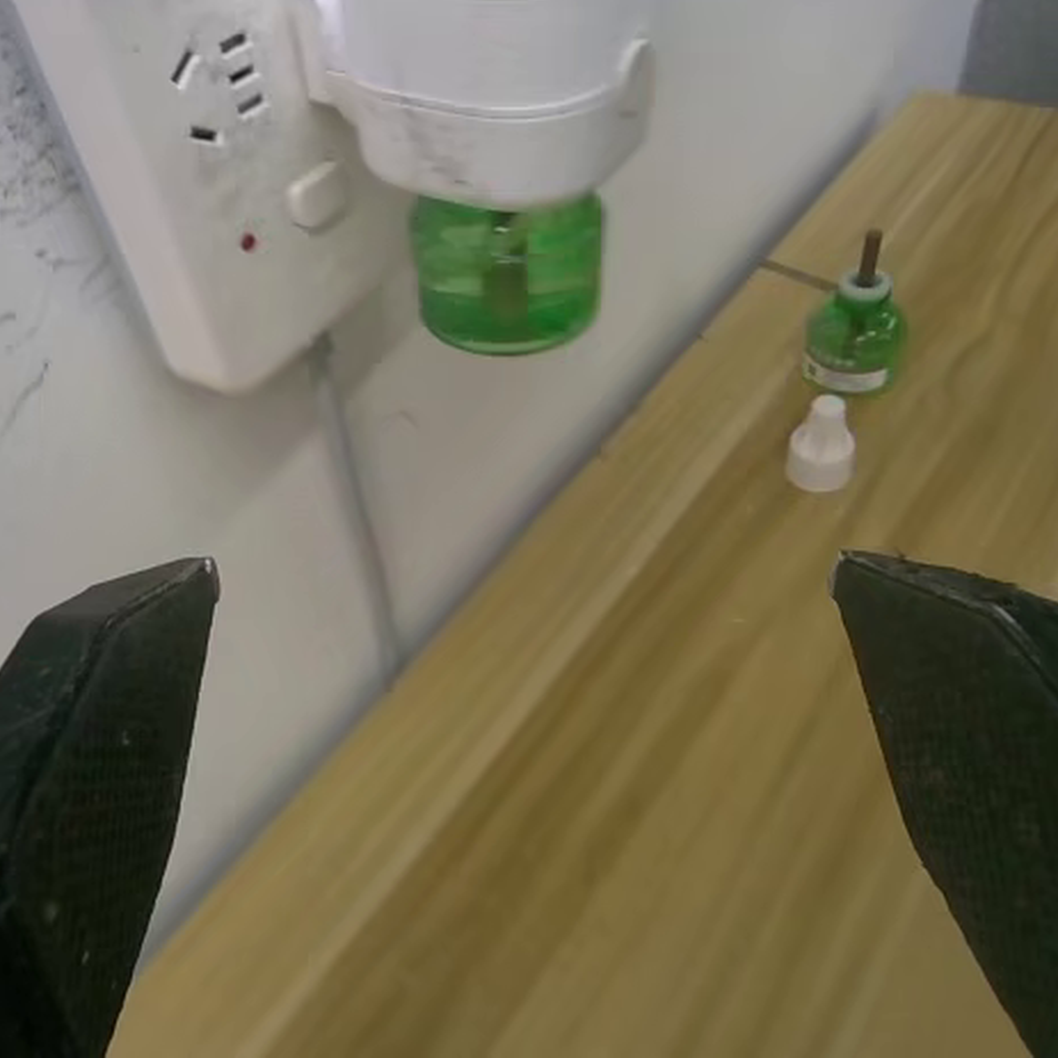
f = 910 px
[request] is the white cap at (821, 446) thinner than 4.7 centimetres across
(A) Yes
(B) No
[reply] A
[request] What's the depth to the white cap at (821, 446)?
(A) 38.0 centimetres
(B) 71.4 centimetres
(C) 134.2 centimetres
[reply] A
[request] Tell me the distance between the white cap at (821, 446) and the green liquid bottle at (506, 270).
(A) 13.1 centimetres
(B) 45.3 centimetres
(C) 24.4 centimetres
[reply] C
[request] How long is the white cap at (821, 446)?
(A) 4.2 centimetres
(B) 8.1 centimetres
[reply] A
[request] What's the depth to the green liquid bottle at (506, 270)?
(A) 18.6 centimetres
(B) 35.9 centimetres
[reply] A
